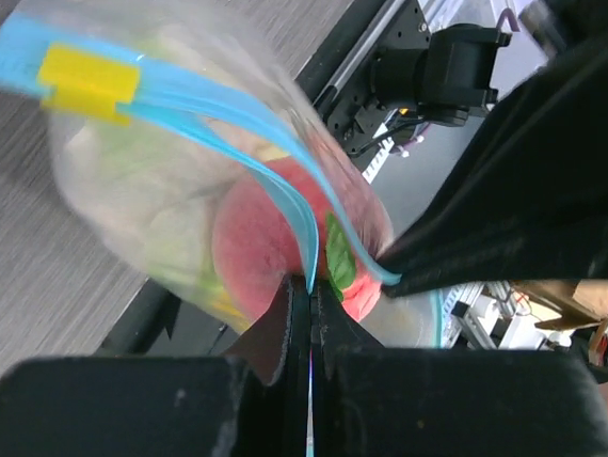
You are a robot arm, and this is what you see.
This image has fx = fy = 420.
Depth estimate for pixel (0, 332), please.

From where the picture was taken, pixel (0, 332) is about 29.2 centimeters away.

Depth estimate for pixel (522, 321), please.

From where the picture was taken, pixel (522, 321) is about 92.7 centimeters away.

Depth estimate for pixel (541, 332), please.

From where the picture was taken, pixel (541, 332) is about 99.7 centimeters away.

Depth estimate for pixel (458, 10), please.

From where the picture was taken, pixel (458, 10) is about 54.8 centimeters away.

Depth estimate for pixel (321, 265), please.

From where the picture was taken, pixel (321, 265) is about 14.3 centimeters away.

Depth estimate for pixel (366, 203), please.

From where the picture was taken, pixel (366, 203) is about 15.7 centimeters away.

